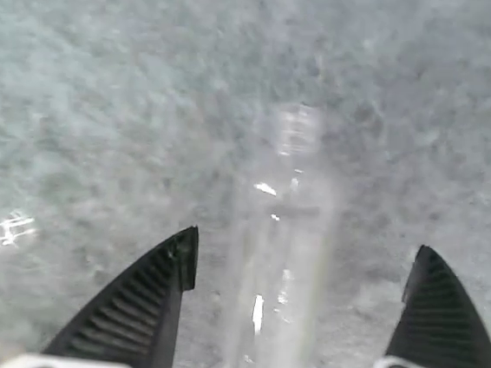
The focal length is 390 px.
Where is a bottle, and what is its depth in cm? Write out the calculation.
Position in the image: (284, 222)
Endpoints: (232, 241), (326, 260)
Size in pixels = sqrt((326 - 232)^2 + (260 - 241)^2) = 96 px
Actual size ≈ 4.8 cm
Depth = focal length * actual size / size in pixels = 390 * 4.8 / 96 = 19.5 cm
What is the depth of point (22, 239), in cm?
18.7
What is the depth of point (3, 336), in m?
0.21
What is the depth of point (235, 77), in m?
0.16
